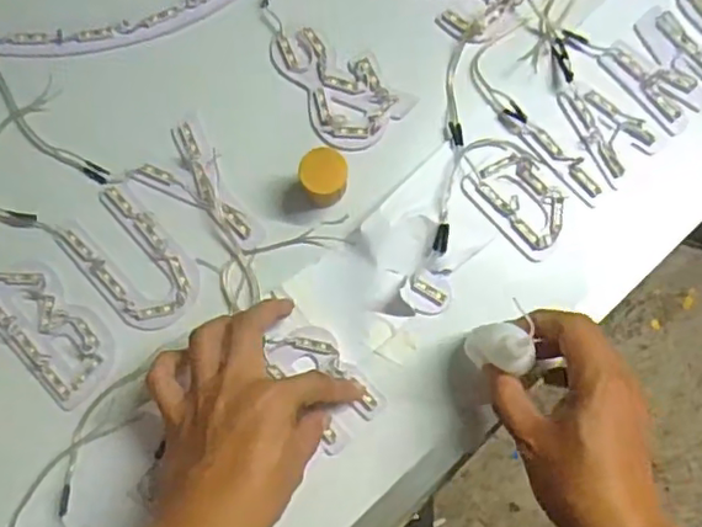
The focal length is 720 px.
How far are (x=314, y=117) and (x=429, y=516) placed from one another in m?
0.843

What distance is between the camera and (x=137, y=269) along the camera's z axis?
0.512 meters

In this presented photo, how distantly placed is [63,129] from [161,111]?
7.4 centimetres

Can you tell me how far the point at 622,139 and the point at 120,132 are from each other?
0.374 metres

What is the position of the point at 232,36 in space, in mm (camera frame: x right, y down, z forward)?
(-90, -172, 544)

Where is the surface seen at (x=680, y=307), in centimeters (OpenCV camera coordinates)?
(58.8, 7.8, 127.8)

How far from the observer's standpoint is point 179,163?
1.733 feet

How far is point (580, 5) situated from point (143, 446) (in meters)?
0.463

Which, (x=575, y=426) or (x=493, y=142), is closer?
(x=575, y=426)

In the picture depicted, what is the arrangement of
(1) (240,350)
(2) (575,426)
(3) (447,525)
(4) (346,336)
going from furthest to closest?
(3) (447,525) > (4) (346,336) > (1) (240,350) > (2) (575,426)

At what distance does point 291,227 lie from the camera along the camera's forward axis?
1.719 feet

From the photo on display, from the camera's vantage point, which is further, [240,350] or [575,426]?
[240,350]

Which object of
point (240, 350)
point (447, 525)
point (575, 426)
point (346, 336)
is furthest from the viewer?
point (447, 525)

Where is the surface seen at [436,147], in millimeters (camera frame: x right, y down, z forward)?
(64, -87, 533)

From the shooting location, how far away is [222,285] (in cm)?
51.6

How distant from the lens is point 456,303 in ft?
1.693

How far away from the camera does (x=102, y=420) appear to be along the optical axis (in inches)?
19.62

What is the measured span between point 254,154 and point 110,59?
128 millimetres

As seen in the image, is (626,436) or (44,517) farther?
(44,517)

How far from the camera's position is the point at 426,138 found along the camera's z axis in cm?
53.4

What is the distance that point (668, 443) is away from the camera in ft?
4.111

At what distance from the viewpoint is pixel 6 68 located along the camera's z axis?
1.757 feet

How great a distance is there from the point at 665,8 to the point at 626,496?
0.378 meters
